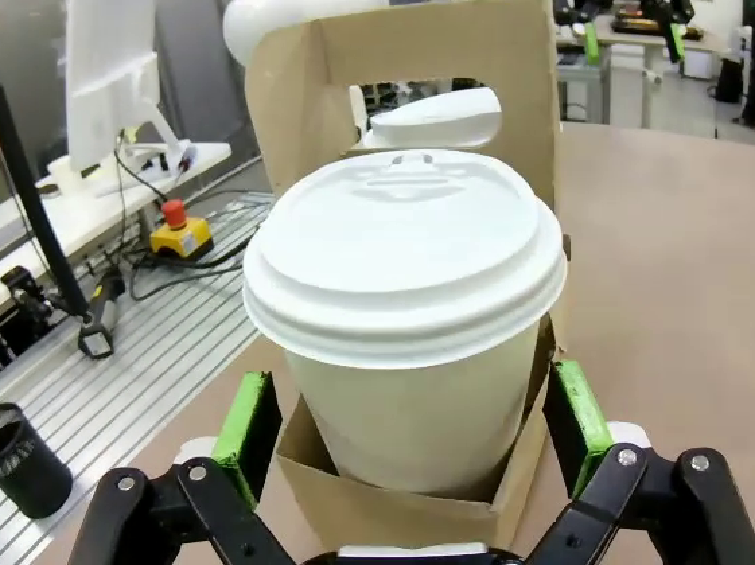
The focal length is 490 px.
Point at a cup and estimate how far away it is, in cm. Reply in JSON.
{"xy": [405, 272], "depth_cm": 10.2}
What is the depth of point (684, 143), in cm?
60.8
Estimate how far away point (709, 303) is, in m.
0.32
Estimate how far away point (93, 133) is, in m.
0.63
